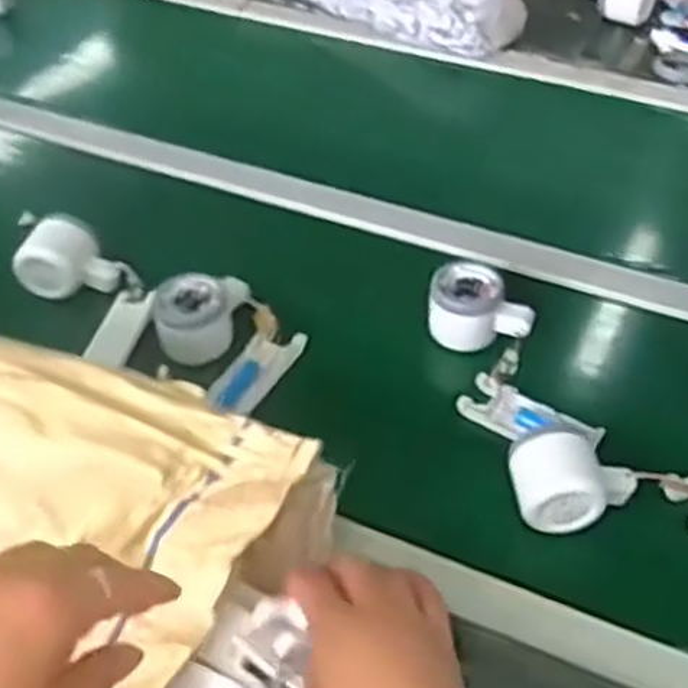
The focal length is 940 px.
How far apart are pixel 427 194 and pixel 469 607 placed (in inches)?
56.95

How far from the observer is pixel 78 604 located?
14.56 inches

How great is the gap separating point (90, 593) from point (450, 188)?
1.599 meters

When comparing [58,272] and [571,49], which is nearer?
[58,272]

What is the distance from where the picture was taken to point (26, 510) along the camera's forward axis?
0.559 m

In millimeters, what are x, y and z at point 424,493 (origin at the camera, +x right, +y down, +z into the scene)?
(57, 107, 680)

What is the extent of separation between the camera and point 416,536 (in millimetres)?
663

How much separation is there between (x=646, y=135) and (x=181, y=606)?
1394 millimetres

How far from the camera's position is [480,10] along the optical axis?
44.73 inches

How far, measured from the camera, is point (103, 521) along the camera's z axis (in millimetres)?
557

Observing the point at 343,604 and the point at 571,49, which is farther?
the point at 571,49

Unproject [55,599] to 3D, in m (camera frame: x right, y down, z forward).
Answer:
(-0.108, 0.096, 0.363)

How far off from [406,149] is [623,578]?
1420mm

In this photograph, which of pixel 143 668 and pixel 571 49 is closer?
pixel 143 668

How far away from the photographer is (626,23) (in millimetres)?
1224

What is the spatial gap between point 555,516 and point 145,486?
0.274 m

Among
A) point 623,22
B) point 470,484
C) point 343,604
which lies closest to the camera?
point 343,604

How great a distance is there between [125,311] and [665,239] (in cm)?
131.5

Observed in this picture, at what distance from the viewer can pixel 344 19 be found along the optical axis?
125.5 centimetres

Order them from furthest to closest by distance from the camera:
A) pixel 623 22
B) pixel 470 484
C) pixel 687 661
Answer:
pixel 623 22, pixel 470 484, pixel 687 661

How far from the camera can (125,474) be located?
546 mm

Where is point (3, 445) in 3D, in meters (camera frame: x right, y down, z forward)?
(-0.193, 0.057, 0.542)

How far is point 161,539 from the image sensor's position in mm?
569
